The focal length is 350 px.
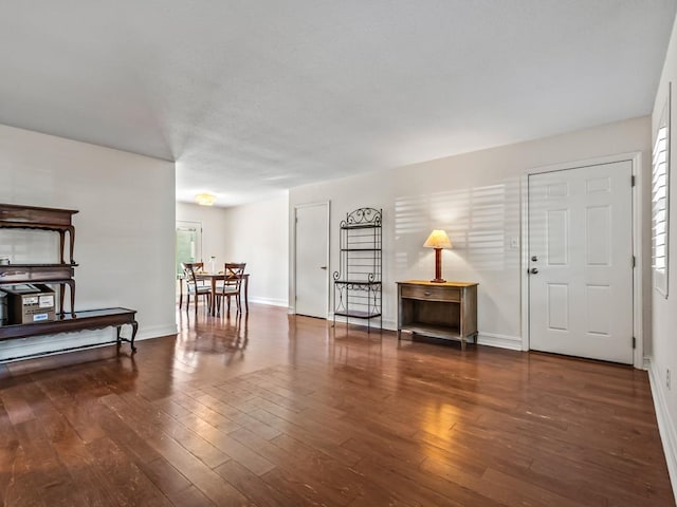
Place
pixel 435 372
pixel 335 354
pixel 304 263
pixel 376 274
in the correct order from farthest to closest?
pixel 304 263
pixel 376 274
pixel 335 354
pixel 435 372

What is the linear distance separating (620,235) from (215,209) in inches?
318

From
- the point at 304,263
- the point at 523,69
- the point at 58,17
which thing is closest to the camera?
the point at 58,17

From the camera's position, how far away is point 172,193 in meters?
4.87

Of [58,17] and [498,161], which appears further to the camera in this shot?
[498,161]

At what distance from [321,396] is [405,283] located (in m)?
2.21

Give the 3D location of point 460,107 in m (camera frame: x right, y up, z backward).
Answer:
(1.07, 1.28, -3.10)

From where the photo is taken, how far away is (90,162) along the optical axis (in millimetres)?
4145

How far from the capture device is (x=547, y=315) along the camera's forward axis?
12.7 feet

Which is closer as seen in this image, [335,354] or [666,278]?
[666,278]

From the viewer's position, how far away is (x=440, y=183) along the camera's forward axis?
15.4ft

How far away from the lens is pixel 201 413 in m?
2.38

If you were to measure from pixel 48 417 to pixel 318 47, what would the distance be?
298cm

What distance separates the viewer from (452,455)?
73.9 inches

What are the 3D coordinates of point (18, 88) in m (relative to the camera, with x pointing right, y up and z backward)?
(-2.50, 1.29, -2.77)

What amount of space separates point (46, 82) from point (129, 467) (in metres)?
2.79

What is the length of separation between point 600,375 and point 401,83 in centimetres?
304

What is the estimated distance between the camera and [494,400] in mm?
2594

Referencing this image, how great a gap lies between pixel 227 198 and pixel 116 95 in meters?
4.79

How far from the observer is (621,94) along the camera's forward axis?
289cm

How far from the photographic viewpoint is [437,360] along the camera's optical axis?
3631mm

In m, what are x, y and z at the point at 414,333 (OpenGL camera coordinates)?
(1.01, -1.06, -4.73)

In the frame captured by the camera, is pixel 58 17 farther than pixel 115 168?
No
